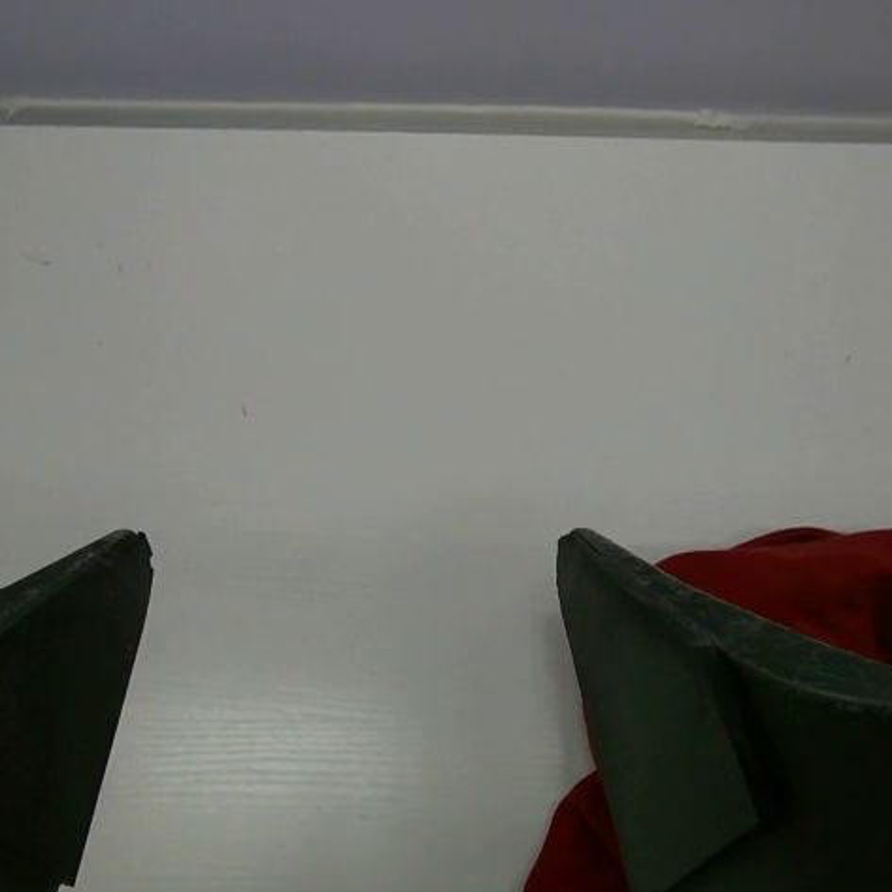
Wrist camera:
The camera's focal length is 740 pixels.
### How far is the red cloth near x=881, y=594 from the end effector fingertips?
10.8 inches

